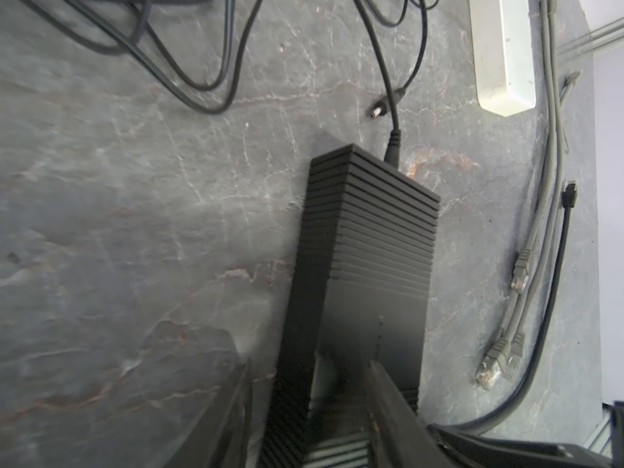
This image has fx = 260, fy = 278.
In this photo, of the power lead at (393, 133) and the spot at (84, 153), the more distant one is the power lead at (393, 133).
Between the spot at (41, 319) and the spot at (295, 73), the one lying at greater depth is the spot at (295, 73).
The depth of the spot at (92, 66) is 78 millimeters.
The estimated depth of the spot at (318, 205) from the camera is 113 millimeters.
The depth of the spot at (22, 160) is 69 millimeters.
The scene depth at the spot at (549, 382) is 322 millimeters.
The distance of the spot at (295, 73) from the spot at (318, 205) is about 60 millimeters.
